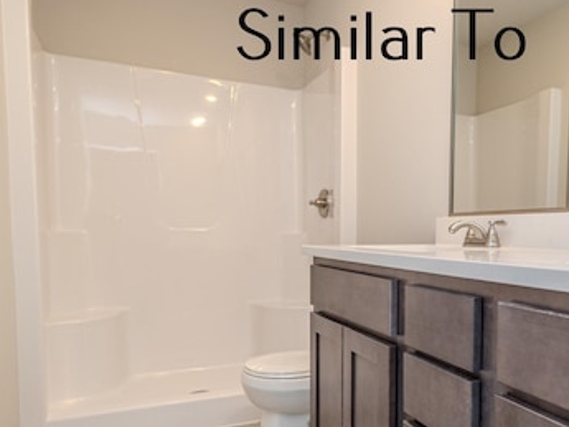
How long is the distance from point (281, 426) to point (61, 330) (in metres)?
1.22

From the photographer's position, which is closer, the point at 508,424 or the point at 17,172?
the point at 508,424

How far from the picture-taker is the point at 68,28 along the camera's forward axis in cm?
299

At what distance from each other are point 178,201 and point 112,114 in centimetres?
57

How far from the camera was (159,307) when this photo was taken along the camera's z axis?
303 cm

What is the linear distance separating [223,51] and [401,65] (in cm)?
143

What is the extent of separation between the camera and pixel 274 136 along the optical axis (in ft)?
10.8

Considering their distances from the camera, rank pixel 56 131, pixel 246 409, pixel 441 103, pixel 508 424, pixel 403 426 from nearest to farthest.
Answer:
pixel 508 424 < pixel 403 426 < pixel 441 103 < pixel 246 409 < pixel 56 131

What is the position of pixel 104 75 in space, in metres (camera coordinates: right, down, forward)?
(-0.92, -0.73, 3.02)

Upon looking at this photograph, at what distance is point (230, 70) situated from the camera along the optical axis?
10.7ft

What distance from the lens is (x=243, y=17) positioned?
326 cm

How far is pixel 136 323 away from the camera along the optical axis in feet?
9.76

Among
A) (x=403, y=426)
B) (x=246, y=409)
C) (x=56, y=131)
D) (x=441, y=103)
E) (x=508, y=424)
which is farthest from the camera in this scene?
(x=56, y=131)

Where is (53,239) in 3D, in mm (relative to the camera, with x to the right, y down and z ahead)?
(-1146, 153, 2840)

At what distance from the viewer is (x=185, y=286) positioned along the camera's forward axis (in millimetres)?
3087

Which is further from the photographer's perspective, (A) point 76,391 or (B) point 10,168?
(A) point 76,391

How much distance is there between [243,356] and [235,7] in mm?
2120

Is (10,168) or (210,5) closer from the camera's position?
(10,168)

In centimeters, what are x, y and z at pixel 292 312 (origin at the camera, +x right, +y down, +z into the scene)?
(6, 59, 295)

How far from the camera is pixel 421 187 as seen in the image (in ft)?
6.41

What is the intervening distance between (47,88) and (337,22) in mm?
1532

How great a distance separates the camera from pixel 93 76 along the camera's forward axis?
9.86 feet

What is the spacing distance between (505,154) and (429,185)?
42 cm
